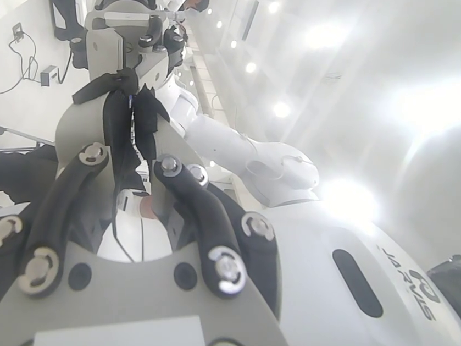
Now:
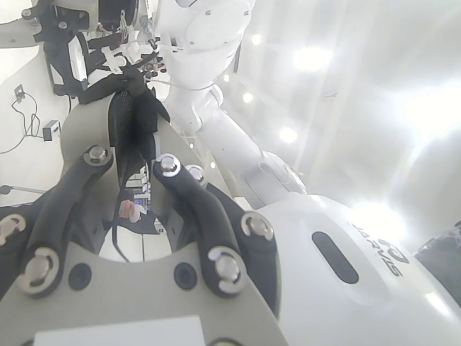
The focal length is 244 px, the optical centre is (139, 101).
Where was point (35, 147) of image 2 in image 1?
[32, 91]
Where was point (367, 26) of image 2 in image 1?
[395, 10]
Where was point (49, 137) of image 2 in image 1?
[47, 83]
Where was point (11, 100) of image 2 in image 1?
[9, 39]
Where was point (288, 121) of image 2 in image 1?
[284, 97]
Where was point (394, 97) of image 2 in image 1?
[398, 89]
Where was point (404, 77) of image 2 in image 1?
[415, 70]
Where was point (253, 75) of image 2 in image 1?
[261, 46]
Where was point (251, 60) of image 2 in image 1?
[263, 30]
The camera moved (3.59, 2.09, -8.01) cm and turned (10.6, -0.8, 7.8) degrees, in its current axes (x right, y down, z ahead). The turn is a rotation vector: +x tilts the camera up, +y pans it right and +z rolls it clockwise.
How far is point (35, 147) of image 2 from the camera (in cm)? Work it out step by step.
Match in image 1: (32, 91)
Lens distortion: small
Corrected for the turn = (32, 91) rotated by (-10.6, 0.8, -7.8) degrees = (37, 151)
Shift in y = 151 - 147 = 4 px, too small to triangulate
Estimated depth ≈ 209.4 cm
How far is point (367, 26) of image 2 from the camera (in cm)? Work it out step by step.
Match in image 1: (395, 10)
Lens distortion: small
Corrected for the turn = (395, 10) rotated by (-10.6, 0.8, -7.8) degrees = (375, 26)
Shift in x = 375 - 367 = 8 px, too small to triangulate
Estimated depth ≈ 357.5 cm
